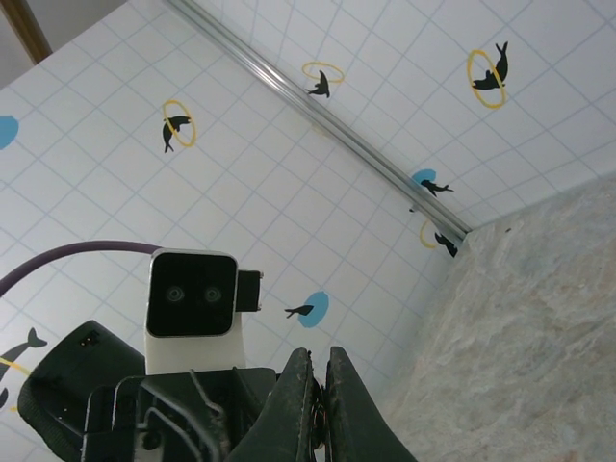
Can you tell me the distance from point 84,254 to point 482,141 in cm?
77.8

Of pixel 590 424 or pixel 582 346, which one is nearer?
pixel 590 424

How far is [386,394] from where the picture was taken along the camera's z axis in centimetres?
70.9

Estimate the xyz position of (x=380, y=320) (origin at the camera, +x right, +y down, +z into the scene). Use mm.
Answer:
(151, 196, 827)

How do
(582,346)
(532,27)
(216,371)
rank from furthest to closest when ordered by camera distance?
(532,27)
(582,346)
(216,371)

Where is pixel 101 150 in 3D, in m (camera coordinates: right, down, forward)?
(-0.420, -0.162, 0.748)

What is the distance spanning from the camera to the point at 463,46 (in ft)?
1.96

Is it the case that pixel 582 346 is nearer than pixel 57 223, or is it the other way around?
pixel 582 346

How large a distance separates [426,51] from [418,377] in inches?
22.18

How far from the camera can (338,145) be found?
2.989 ft

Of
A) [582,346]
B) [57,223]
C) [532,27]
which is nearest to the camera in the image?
[582,346]

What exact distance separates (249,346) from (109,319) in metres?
0.26

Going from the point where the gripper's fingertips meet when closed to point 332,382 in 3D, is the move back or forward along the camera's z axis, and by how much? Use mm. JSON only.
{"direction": "back", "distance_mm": 20}

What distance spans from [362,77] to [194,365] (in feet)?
2.32

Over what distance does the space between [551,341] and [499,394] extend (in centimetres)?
9.3

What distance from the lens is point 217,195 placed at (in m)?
0.79

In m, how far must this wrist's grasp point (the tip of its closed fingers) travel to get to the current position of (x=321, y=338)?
0.71

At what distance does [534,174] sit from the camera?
70.0 cm

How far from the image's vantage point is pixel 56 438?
23.3 cm

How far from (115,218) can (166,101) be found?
0.28m

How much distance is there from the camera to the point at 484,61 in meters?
0.59

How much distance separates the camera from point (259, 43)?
2.794ft

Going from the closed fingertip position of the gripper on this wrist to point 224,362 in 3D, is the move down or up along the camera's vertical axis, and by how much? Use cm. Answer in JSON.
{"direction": "down", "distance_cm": 3.2}

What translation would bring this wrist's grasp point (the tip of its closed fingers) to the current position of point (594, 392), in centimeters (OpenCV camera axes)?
(28.2, 12.7, 27.9)

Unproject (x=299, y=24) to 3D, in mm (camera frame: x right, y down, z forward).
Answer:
(-24, -414, 748)

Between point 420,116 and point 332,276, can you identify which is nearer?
point 420,116

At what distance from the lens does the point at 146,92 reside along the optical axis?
2.644 feet
